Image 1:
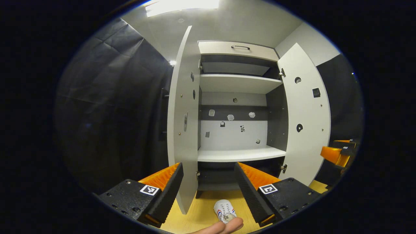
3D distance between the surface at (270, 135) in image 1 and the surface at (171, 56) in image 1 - 52 inches
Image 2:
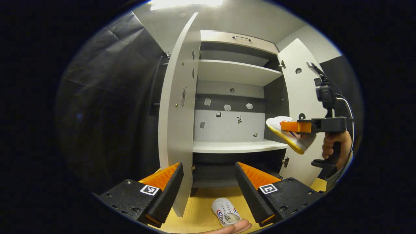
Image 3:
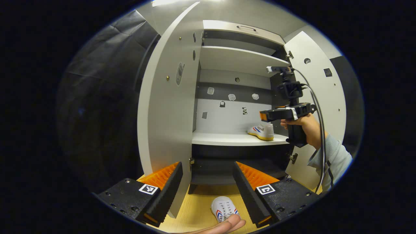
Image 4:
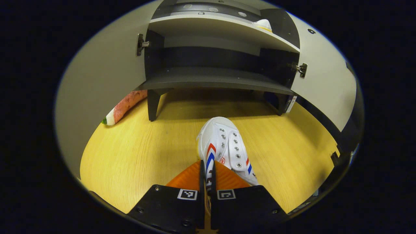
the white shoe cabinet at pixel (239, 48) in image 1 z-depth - 18 inches
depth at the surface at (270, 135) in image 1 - 25 inches
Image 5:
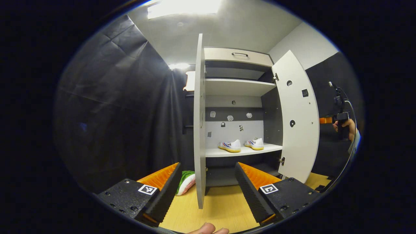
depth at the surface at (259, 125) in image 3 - 17 inches
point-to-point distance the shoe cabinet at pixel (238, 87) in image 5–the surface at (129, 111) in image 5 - 29 inches
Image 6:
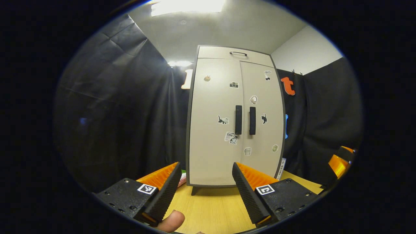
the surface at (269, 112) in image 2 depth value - 25 inches
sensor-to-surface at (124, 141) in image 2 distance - 19 inches
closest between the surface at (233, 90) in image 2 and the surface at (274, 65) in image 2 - the surface at (274, 65) in image 2
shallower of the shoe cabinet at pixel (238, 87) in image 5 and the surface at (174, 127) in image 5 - the shoe cabinet at pixel (238, 87) in image 5
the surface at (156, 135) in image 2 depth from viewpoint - 36 inches
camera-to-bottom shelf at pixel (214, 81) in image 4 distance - 10 inches
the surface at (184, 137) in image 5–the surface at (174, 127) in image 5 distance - 6 inches
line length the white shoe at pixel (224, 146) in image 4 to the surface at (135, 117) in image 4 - 12 inches
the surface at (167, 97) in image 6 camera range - 34 inches
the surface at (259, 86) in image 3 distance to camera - 25 inches
